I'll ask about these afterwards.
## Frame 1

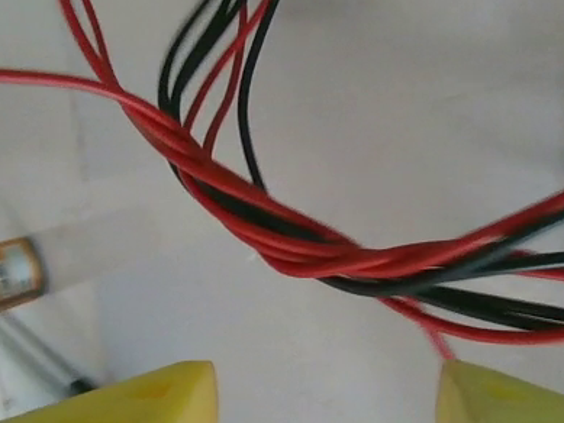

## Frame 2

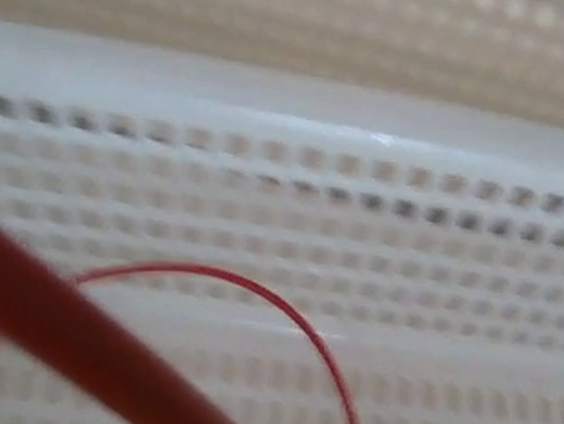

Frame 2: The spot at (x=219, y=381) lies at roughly 9.9 inches from the camera.
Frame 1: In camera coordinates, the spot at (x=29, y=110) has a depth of 16.3 inches.
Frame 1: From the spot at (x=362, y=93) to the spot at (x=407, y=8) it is 1.3 inches.
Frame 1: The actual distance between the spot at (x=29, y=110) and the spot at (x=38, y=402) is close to 12.1 inches.
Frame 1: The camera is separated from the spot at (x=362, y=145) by 8.1 inches.
